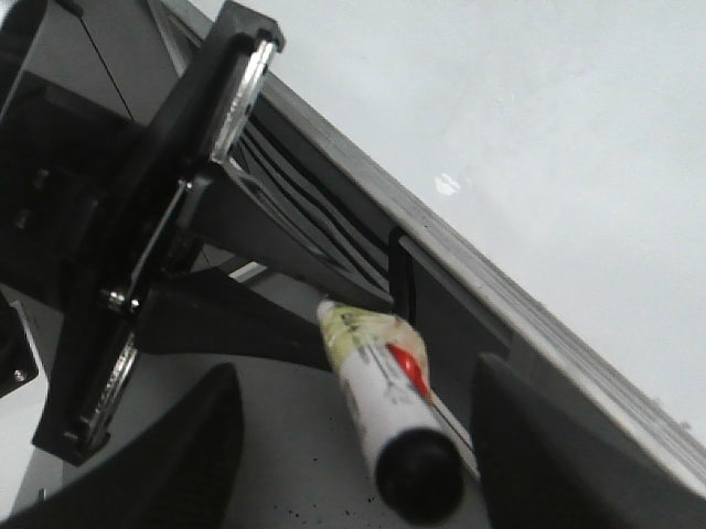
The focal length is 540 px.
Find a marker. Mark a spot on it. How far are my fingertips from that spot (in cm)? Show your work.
Where the fingertips would meet: at (360, 399), depth ≈ 11.7 cm
Marker: at (376, 353), depth ≈ 13.4 cm
Forward = object depth - fingertip depth = 13.4 - 11.7 = 1.7 cm
Right of the fingertips ≈ 0.4 cm
Down from the fingertips ≈ -0.7 cm
Distance = √(forward² + right² + down²) = √(1.7² + 0.4² + (-0.7)²) = 1.9 cm
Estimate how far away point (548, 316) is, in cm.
27.4
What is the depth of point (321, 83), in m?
0.41
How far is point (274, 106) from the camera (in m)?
0.44
